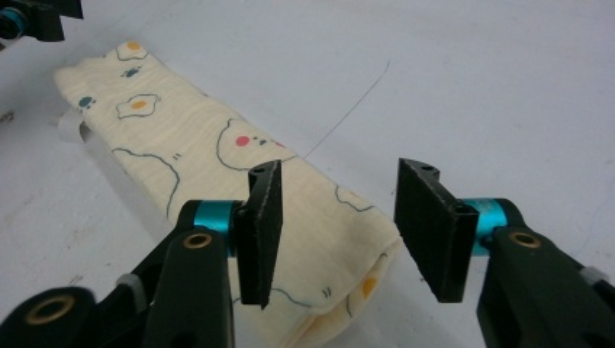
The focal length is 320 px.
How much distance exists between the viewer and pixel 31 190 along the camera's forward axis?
23.5 cm

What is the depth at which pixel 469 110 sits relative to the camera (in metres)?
0.175

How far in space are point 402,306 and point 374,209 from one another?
41mm

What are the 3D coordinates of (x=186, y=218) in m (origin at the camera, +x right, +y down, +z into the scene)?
(-0.030, 0.011, 0.077)

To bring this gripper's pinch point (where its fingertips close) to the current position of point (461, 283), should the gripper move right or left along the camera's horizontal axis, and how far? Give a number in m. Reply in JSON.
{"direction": "right", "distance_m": 0.027}

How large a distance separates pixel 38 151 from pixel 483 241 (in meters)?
0.327

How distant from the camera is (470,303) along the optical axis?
0.125m

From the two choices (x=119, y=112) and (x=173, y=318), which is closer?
(x=173, y=318)

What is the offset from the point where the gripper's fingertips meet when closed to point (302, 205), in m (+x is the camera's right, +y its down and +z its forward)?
(-0.011, 0.008, 0.034)

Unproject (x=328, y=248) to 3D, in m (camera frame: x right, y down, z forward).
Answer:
(0.009, 0.031, 0.129)

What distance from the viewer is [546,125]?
0.159 meters

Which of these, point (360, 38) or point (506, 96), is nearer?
point (506, 96)

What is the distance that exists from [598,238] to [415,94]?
11.1 cm

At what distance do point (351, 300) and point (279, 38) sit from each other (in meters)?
0.218

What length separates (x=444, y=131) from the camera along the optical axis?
172 millimetres

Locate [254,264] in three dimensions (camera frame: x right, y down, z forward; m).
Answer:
(-0.012, 0.021, 0.072)

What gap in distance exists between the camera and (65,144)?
0.257 meters

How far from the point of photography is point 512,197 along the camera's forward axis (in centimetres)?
14.3

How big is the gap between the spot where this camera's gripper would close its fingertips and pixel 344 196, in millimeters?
34

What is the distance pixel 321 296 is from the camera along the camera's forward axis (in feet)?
0.371

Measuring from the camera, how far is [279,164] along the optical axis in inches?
3.95

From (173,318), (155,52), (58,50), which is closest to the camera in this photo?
(173,318)

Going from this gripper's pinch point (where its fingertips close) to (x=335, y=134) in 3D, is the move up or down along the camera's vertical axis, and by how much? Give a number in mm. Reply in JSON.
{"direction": "up", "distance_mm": 30}

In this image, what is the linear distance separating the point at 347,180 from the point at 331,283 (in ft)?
0.217

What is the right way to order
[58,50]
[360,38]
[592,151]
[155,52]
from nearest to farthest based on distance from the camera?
[592,151] < [360,38] < [155,52] < [58,50]

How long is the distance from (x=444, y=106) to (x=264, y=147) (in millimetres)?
105

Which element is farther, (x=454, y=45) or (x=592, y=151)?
(x=454, y=45)
